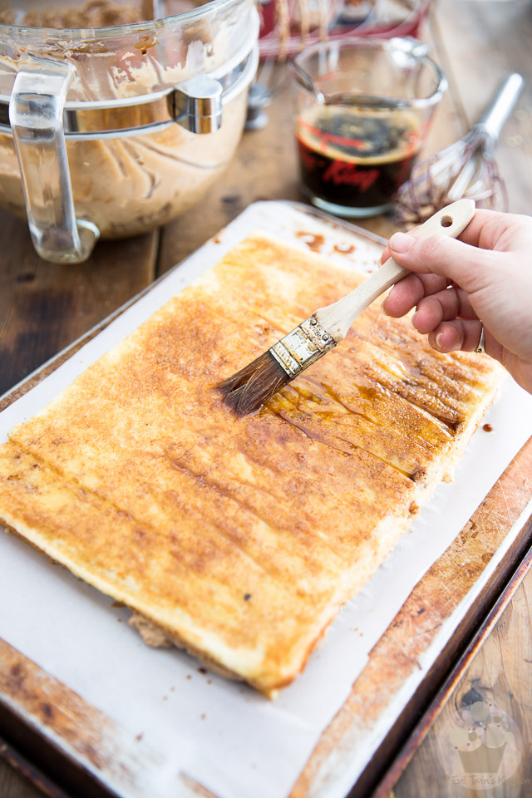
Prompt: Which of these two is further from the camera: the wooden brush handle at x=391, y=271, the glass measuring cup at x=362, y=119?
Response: The glass measuring cup.

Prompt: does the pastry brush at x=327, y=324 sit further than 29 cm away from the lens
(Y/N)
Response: Y.

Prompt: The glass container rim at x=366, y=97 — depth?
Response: 65 cm.

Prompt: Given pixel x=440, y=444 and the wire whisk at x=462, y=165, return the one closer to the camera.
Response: Pixel x=440, y=444.

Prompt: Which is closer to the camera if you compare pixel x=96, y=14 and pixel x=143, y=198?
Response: Pixel x=143, y=198.

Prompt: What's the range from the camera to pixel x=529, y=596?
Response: 47 cm.

